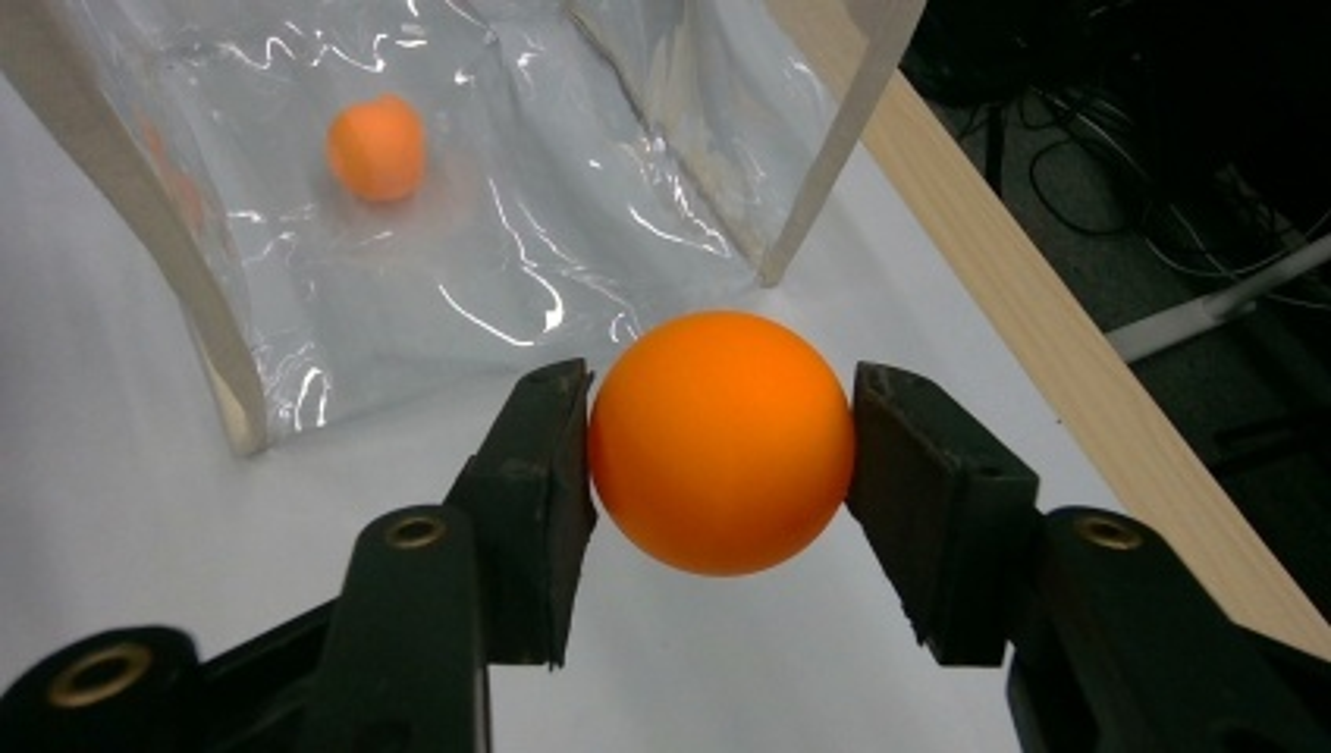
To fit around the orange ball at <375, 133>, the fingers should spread 3.8 centimetres.
